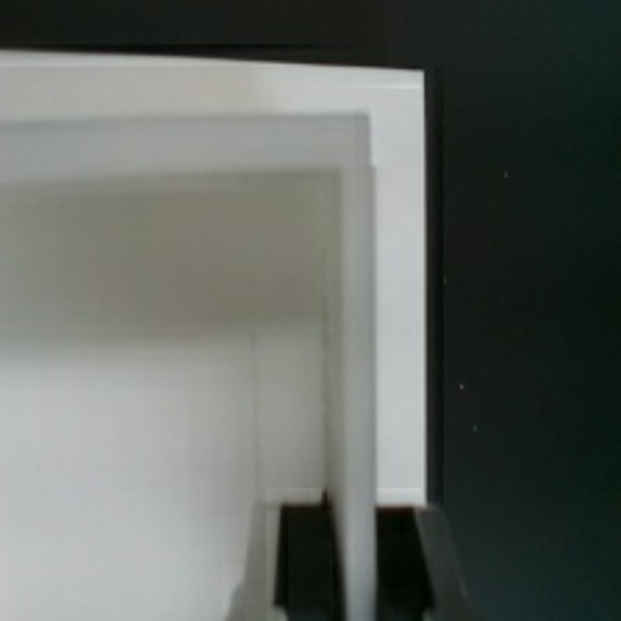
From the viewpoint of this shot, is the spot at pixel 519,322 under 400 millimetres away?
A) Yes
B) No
A) Yes
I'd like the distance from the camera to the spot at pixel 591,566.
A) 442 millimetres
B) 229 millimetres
B) 229 millimetres
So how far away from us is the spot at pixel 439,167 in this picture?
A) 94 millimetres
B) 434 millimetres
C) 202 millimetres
C) 202 millimetres
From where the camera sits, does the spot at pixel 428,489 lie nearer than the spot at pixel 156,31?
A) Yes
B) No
B) No
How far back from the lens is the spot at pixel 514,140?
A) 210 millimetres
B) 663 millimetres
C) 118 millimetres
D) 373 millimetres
A) 210 millimetres
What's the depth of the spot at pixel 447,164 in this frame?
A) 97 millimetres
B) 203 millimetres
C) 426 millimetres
B) 203 millimetres
